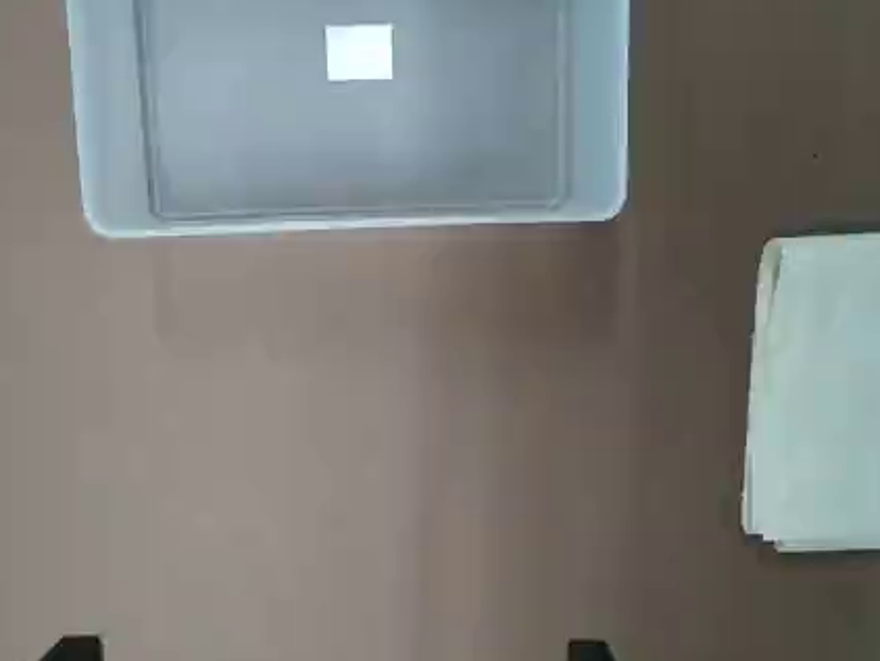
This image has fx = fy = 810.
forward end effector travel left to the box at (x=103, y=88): 14.4 inches
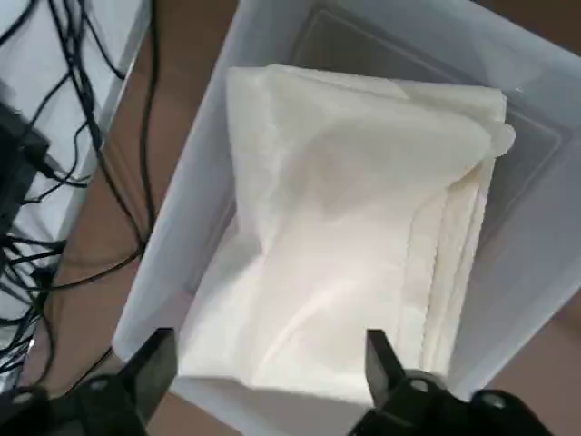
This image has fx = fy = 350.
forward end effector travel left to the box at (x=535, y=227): 3.9 inches
